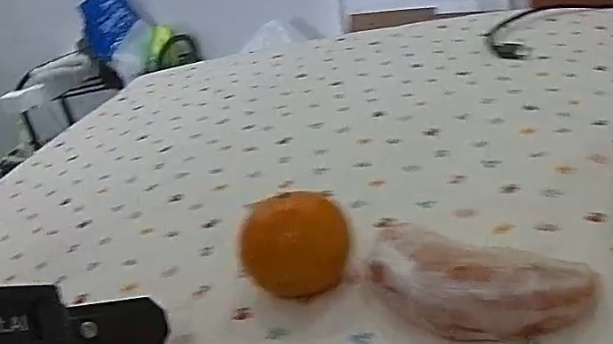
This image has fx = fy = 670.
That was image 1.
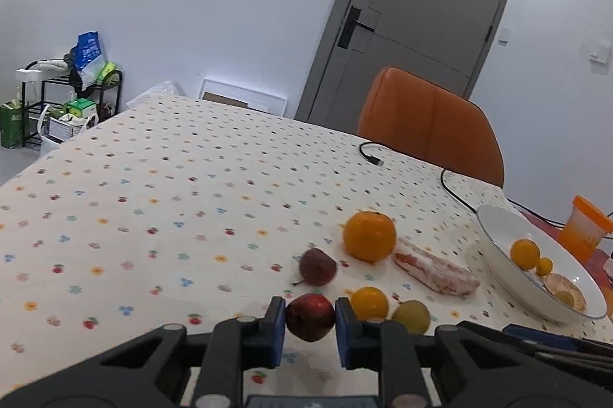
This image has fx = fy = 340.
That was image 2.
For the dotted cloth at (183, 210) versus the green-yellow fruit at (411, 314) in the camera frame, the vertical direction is up.
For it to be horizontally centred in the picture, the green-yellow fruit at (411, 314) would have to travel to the left.
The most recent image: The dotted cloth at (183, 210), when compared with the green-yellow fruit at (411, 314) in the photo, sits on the left.
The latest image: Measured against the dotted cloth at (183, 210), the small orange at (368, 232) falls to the right in the image.
